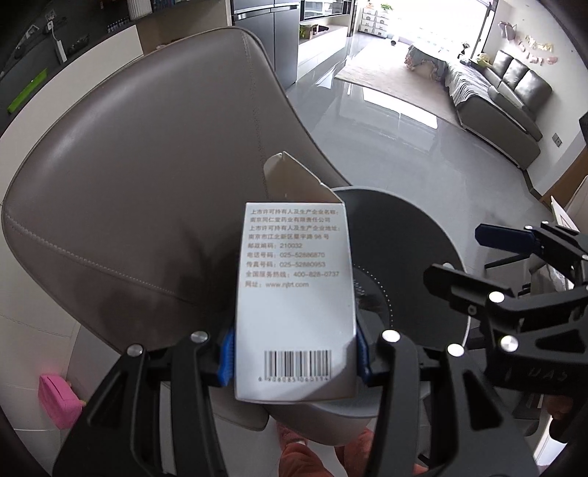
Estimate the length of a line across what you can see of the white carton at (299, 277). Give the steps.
Actual size ≈ 4.8 cm
Endpoints: (238, 277), (352, 278)
Size in pixels = √((352 - 238)² + (278 - 277)²) = 114 px
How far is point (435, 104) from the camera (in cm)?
176.3
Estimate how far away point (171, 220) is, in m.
0.249
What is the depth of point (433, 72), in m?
2.002
